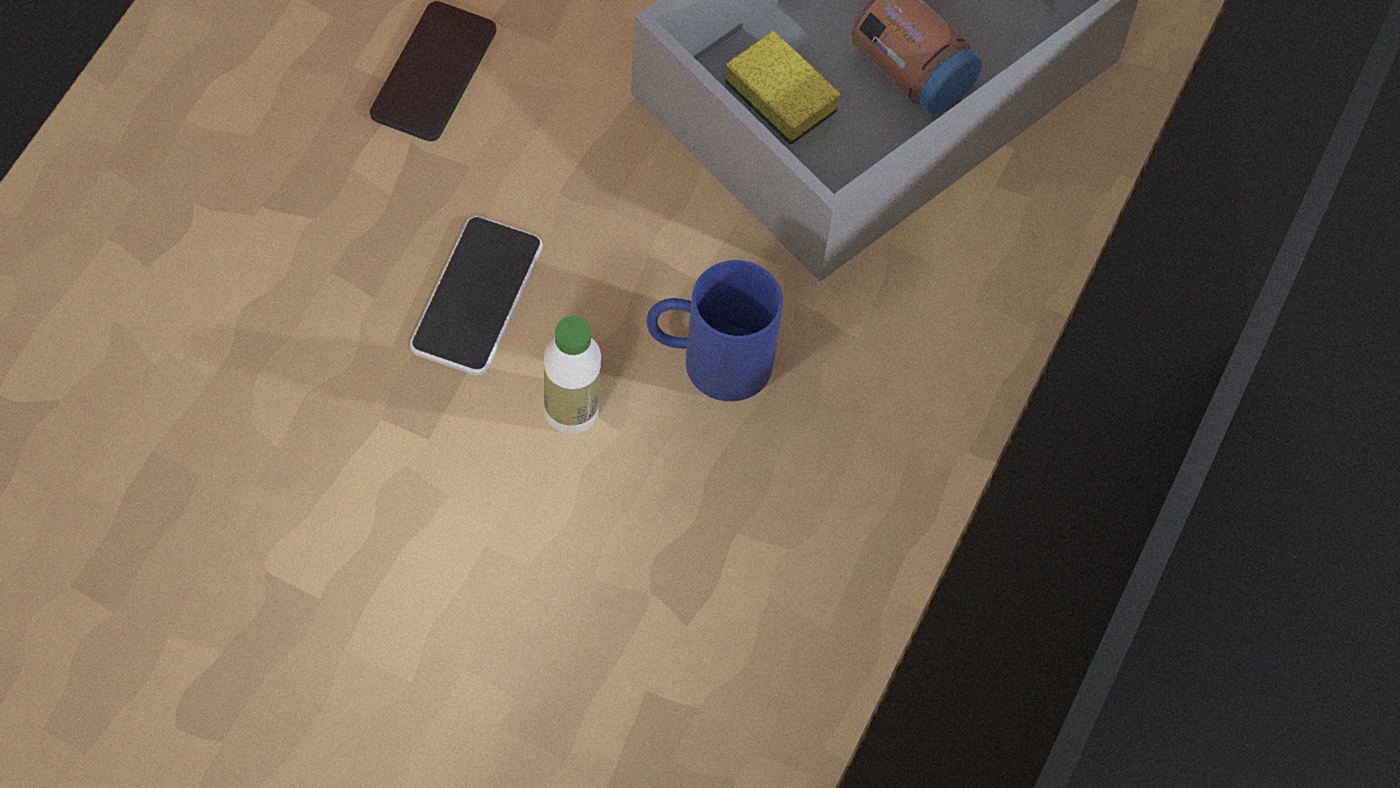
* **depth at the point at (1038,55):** 8 ft
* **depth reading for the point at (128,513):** 8 ft
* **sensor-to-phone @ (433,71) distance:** 8 ft
